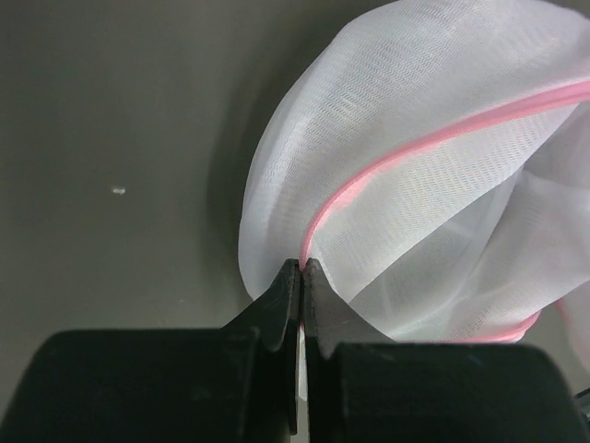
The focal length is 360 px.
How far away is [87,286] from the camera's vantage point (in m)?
0.137

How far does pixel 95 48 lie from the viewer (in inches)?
4.69

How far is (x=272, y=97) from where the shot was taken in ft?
0.493

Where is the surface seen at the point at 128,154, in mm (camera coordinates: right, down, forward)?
(-63, -25, 132)

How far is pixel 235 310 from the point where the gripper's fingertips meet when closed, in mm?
43

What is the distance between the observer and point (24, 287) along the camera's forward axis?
0.420 ft

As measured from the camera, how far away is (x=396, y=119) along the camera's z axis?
0.132 meters

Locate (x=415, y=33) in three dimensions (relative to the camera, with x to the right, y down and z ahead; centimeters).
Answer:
(4.1, -6.7, 12.8)

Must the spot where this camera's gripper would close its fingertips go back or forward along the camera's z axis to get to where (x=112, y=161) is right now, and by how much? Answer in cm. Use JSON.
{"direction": "back", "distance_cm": 1.9}

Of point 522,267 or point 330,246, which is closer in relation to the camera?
point 330,246

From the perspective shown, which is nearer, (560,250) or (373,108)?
(373,108)

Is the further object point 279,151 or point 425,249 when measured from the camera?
point 425,249

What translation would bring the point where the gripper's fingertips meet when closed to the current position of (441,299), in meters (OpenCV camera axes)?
(0.072, 0.021, 0.037)

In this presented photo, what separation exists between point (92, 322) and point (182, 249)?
4.5 centimetres

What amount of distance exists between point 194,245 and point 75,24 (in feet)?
0.287

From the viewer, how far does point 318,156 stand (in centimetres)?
13.3

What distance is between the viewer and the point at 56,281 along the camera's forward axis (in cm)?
13.2

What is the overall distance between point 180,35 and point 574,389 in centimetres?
47.5

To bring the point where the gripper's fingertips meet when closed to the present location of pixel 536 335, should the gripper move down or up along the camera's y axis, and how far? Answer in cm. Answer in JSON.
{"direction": "down", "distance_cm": 7.8}

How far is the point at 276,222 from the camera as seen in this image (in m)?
0.138

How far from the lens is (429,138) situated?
13.2cm

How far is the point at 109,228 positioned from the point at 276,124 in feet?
0.244

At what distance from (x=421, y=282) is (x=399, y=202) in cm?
6.6

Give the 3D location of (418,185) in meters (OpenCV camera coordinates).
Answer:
(0.046, -0.014, 0.138)

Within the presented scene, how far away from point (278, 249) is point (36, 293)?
0.295ft
